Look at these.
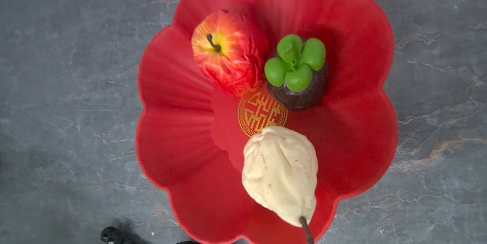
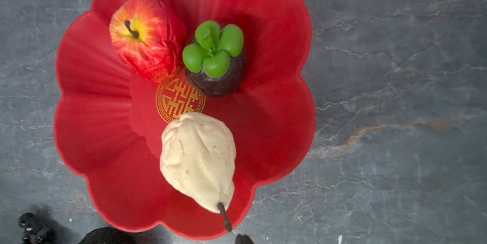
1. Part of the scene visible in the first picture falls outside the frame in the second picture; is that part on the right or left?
left
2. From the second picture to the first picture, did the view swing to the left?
yes
